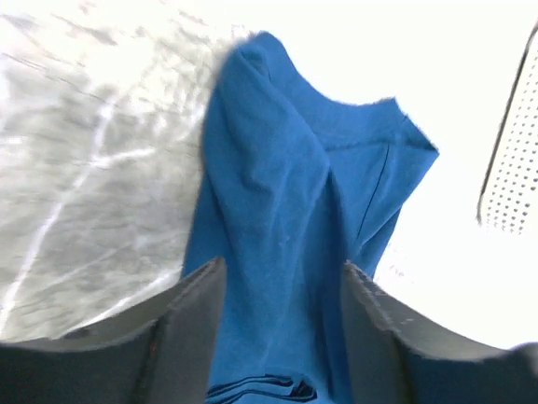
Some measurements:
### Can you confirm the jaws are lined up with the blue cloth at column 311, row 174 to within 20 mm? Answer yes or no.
no

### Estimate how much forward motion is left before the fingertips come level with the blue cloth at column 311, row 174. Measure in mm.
about 96 mm

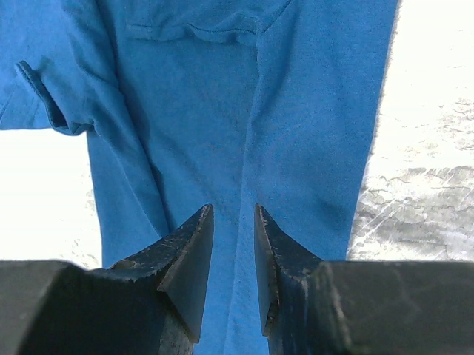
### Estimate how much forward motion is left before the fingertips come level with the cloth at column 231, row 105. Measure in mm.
about 80 mm

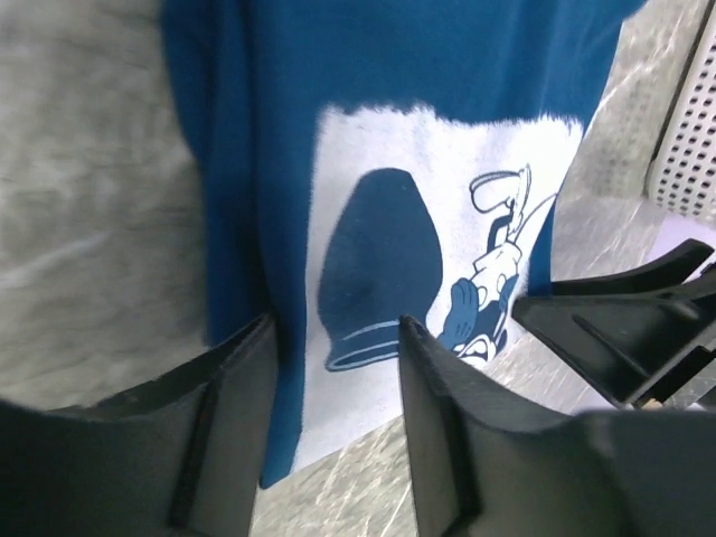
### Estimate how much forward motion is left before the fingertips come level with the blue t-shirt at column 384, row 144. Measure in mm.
about 48 mm

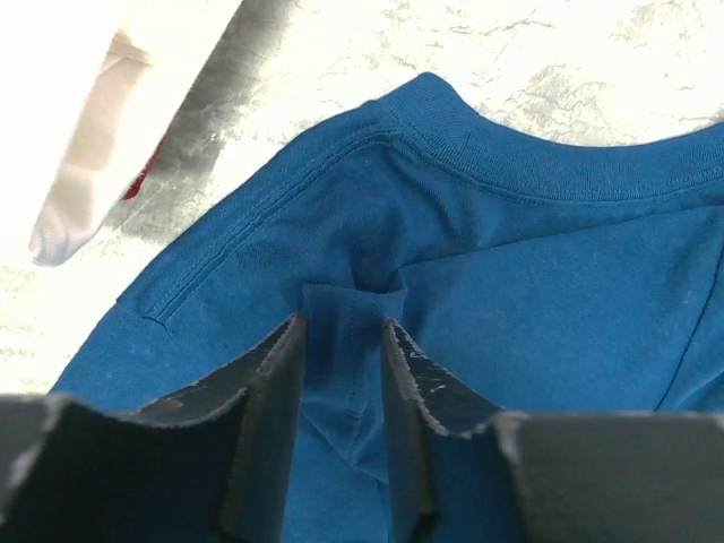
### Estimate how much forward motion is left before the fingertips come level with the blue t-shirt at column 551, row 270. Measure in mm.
about 38 mm

